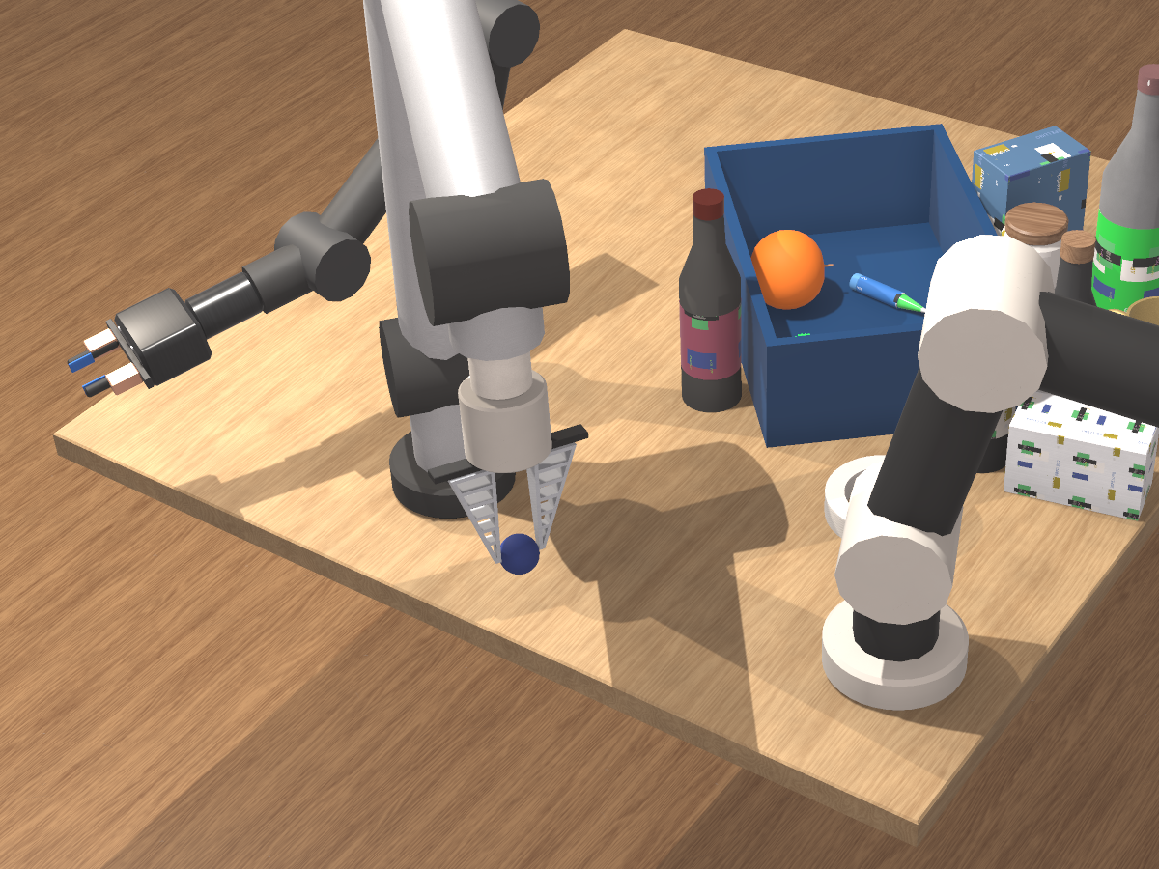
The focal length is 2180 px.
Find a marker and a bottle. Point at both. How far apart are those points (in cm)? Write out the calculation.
Marker: pixel (884, 293), depth ≈ 228.4 cm
Bottle: pixel (710, 312), depth ≈ 209.0 cm
Difference in the image plane ≈ 19.6 cm
Depth difference = 228.4 − 209.0 = 19.4 cm
Straight-line distance = √(difference in the image plane² + depth difference²) = √(19.6² + 19.4²) = 27.6 cm
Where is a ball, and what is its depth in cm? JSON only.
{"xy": [520, 553], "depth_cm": 168.6}
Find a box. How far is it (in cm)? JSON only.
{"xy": [1080, 456], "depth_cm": 198.0}
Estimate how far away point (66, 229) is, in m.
3.896
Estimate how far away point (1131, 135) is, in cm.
208.9
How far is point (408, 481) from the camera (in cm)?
204.3
